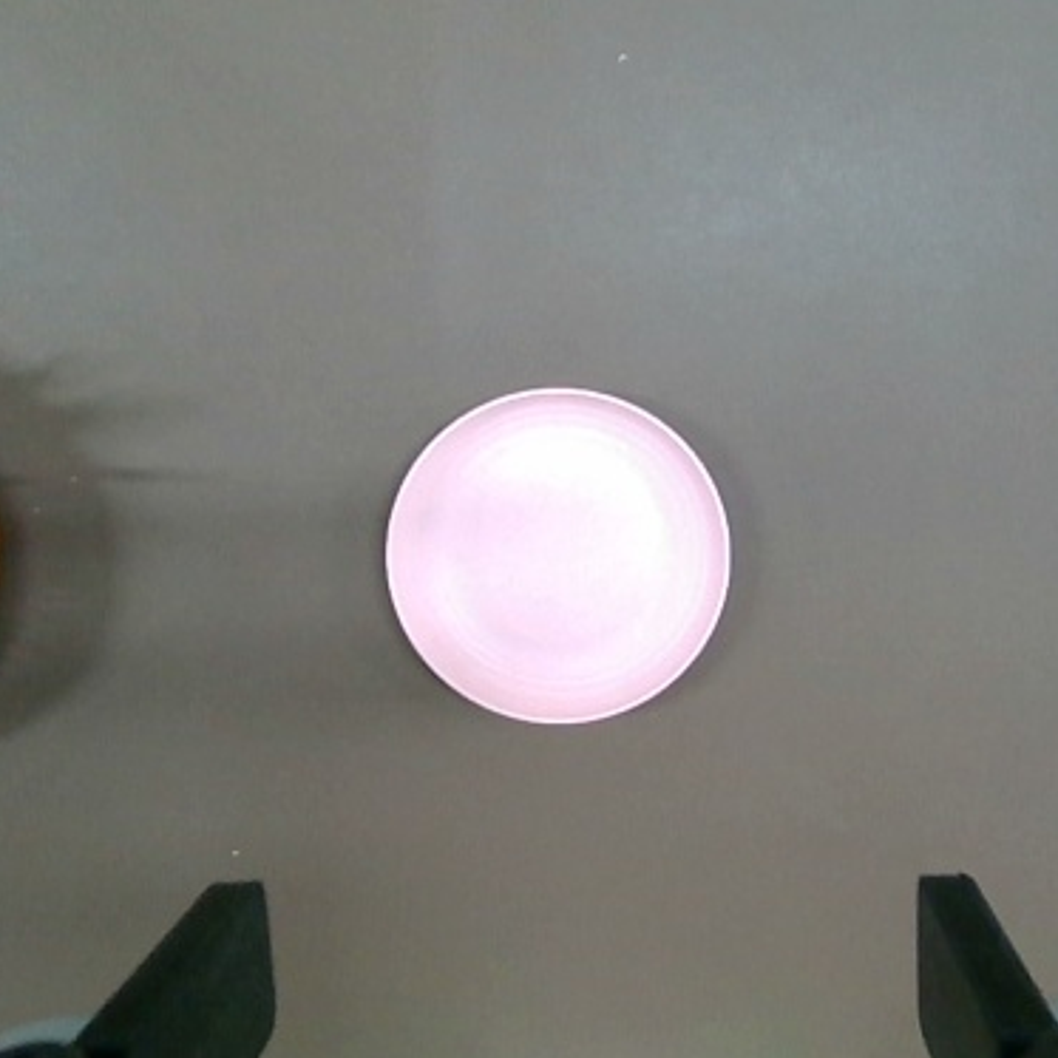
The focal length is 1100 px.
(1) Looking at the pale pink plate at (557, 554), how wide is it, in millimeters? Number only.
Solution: 197
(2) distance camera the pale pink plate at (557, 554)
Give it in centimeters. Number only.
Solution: 64.9
